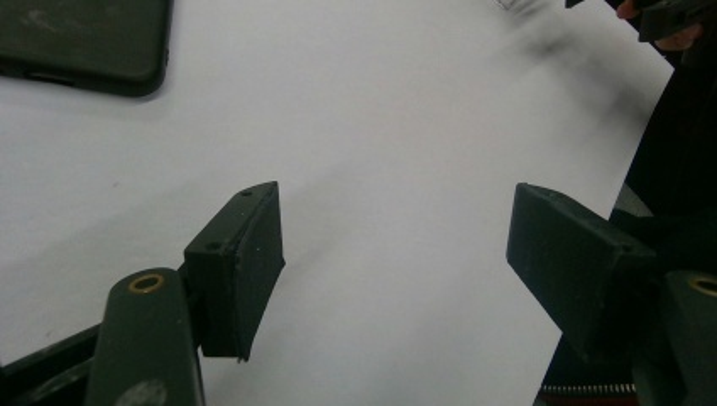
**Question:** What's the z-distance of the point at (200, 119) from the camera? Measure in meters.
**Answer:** 0.162m

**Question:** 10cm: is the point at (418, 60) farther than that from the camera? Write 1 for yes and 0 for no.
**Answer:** 1

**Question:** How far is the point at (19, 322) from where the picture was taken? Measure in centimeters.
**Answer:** 10.9cm

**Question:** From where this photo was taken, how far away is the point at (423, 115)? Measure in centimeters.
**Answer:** 22.4cm

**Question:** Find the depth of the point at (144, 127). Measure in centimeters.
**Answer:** 15.1cm

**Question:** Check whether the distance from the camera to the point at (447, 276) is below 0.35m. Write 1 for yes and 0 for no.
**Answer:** 1

